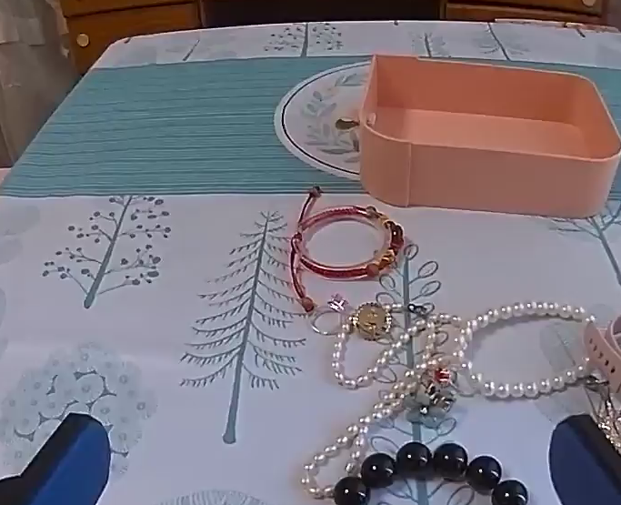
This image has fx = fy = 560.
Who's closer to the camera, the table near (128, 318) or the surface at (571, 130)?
The table near (128, 318)

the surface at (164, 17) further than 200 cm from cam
Nope

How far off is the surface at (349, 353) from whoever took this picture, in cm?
27.4 cm

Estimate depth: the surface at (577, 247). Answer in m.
0.316 m

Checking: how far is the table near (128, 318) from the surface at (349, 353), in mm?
125 mm

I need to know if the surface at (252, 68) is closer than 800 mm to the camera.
Yep

